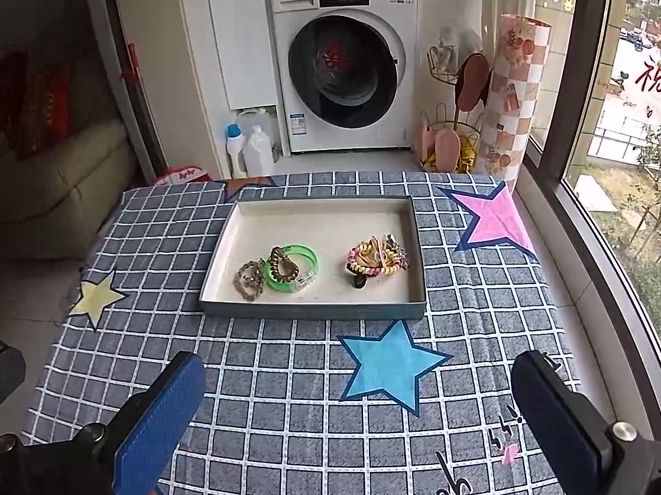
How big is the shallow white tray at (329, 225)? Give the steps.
Actual size ≈ 30.4 cm
Opposite edges: (212, 257), (421, 257)
Size in the image = 421 − 212 = 209 px
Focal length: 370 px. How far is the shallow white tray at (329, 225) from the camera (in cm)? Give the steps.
Distance from the camera = focal length × actual size / size in the image = 370 × 30.4 / 209 = 53.8 cm
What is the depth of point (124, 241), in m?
0.569
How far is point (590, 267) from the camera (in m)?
1.011
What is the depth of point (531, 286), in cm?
48.0
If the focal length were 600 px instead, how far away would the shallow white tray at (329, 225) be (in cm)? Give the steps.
Distance from the camera = focal length × actual size / size in the image = 600 × 30.4 / 209 = 87.3 cm
